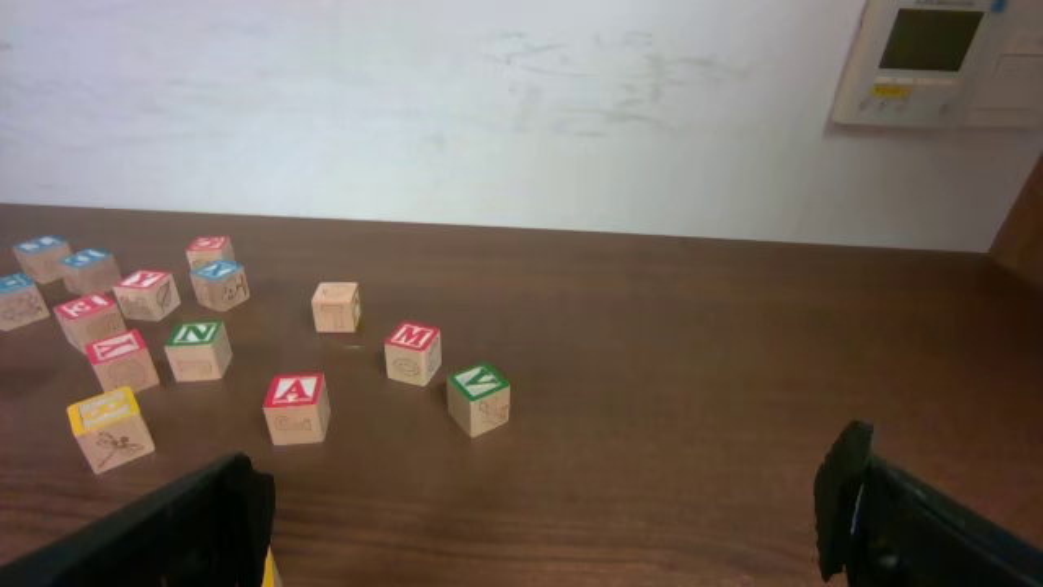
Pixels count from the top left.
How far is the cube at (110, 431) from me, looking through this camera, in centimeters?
28.9 cm
